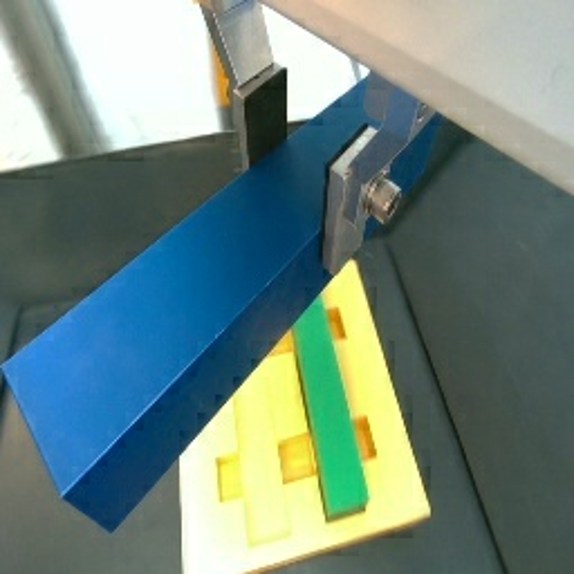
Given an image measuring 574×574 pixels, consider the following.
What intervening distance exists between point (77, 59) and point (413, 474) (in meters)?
0.54

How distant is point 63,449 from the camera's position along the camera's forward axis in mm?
94

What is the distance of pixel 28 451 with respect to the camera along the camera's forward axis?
39.9 centimetres

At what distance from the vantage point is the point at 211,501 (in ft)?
1.08

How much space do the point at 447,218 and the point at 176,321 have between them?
1.421ft

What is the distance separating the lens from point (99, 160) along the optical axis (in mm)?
391

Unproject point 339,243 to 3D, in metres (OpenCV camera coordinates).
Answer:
(0.023, -0.012, 0.133)

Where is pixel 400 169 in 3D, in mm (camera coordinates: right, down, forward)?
(61, -45, 179)

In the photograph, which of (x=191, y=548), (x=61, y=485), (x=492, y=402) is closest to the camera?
(x=61, y=485)

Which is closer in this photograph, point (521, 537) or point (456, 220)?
point (521, 537)

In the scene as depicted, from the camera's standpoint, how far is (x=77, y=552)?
1.169ft

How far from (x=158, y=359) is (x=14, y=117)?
1.519ft

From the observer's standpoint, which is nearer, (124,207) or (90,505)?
(90,505)

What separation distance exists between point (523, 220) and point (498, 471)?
0.21m

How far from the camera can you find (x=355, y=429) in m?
0.38

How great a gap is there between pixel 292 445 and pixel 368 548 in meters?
0.11

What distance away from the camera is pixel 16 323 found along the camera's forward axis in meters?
0.47

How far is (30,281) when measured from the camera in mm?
452

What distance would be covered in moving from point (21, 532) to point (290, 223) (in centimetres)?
41.5

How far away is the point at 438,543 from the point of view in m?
0.36

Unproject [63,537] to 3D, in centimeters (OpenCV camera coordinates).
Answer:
(-22.6, 19.7, 36.2)

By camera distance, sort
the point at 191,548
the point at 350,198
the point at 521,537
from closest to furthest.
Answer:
the point at 350,198 → the point at 191,548 → the point at 521,537

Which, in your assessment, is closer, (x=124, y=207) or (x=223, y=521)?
(x=223, y=521)
